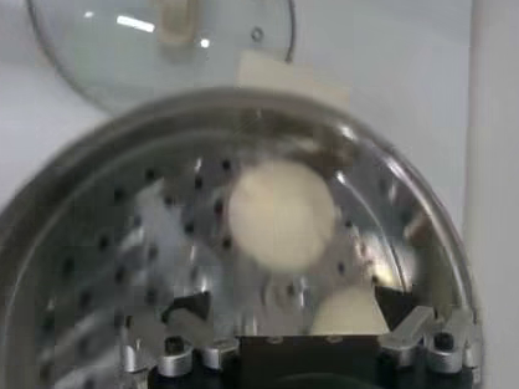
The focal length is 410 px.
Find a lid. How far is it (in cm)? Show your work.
Location: (147, 31)
Edge pixels: (40, 40), (293, 40)
Span in the image = 293 - 40 = 253 px
Physical span ~ 26.7 cm
Distance = focal length * physical span / span in the image = 410 * 26.7 / 253 = 43.3 cm
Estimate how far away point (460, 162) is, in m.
0.532
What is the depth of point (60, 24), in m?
0.410
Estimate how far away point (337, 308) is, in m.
0.277
